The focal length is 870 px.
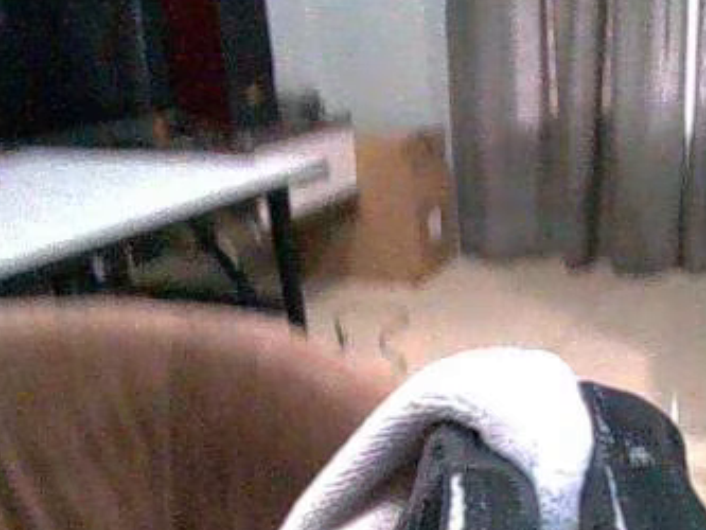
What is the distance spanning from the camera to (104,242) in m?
1.04

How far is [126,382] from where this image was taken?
2.362 feet

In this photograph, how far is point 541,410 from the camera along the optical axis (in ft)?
0.26

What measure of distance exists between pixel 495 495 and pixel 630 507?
11mm

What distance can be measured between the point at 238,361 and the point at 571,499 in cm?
66.5

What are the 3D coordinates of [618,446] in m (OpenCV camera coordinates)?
(0.024, 0.016, 0.076)

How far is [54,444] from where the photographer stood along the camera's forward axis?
0.69 m

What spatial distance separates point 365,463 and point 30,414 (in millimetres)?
656

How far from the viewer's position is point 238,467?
0.69 metres

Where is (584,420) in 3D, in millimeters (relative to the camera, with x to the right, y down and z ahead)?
(22, 15, 79)

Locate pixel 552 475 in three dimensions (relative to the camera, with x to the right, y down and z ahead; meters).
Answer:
(0.017, 0.018, 0.073)

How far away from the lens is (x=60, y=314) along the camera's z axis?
0.77m

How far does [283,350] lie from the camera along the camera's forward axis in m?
0.73

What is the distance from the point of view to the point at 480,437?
8.1 cm

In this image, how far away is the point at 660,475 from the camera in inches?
2.82
